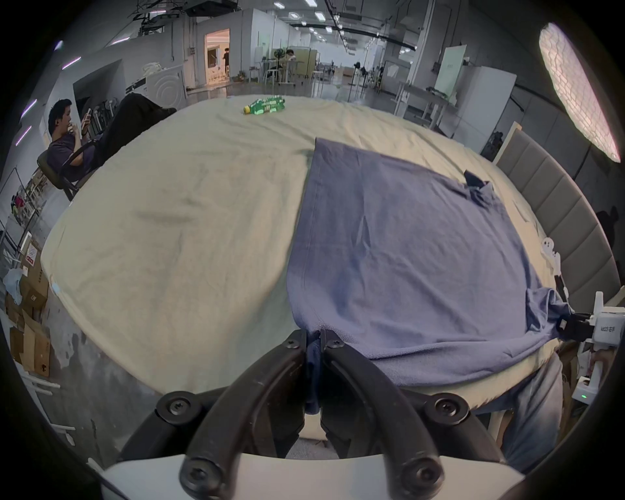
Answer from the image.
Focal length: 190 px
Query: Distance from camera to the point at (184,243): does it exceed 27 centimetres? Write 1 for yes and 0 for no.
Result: 0
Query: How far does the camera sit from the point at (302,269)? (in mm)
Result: approximately 203 millimetres
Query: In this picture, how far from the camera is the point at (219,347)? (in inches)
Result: approximately 5.9 inches
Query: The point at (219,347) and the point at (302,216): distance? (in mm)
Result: approximately 187 millimetres
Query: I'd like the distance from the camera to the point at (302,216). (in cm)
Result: approximately 24.8 centimetres
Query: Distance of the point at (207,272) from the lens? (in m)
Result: approximately 0.190 metres
